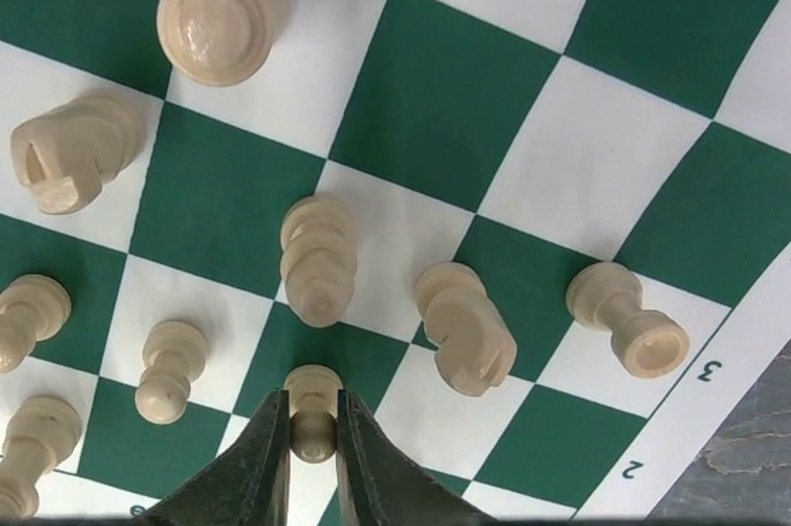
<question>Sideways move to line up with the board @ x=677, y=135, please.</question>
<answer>About 8.1 centimeters right.</answer>
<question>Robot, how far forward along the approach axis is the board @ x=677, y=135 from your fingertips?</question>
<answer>That'd be 3.7 centimeters.</answer>
